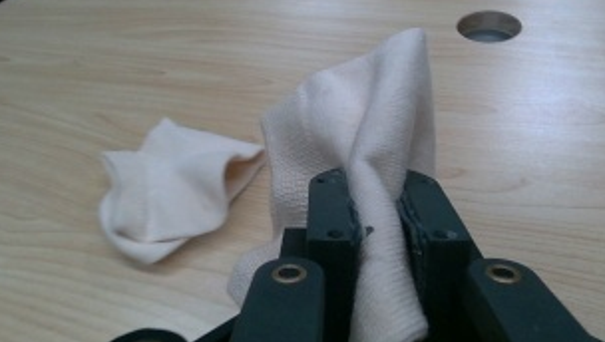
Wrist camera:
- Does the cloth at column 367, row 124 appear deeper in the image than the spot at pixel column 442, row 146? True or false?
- false
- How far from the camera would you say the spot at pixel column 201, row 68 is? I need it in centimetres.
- approximately 36.5 centimetres
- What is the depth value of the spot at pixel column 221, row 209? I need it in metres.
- approximately 0.234 metres
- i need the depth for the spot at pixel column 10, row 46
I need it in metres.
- approximately 0.454 metres
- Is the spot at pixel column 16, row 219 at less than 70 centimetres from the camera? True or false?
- true
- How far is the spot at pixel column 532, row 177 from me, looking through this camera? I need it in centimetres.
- approximately 22.8 centimetres
